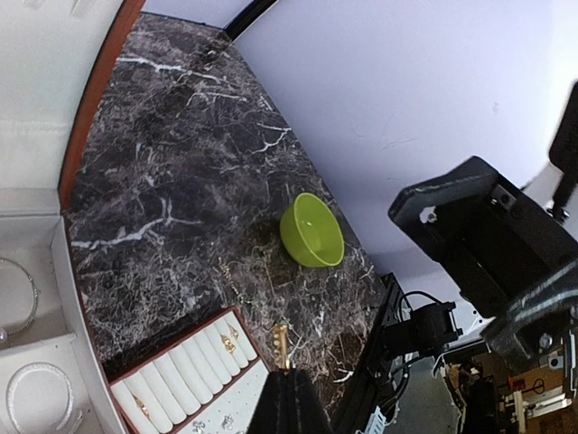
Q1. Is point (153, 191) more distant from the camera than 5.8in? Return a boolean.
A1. true

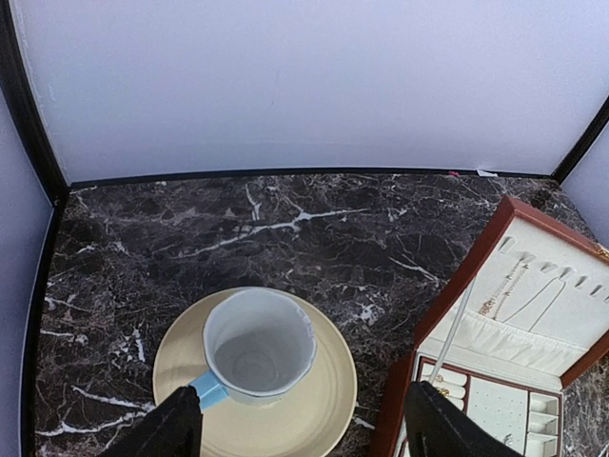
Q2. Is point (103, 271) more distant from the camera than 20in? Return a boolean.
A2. false

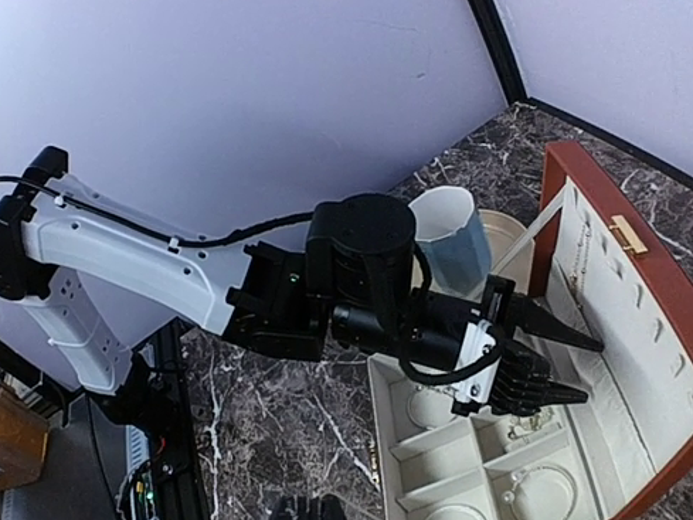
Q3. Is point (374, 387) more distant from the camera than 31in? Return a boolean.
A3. false

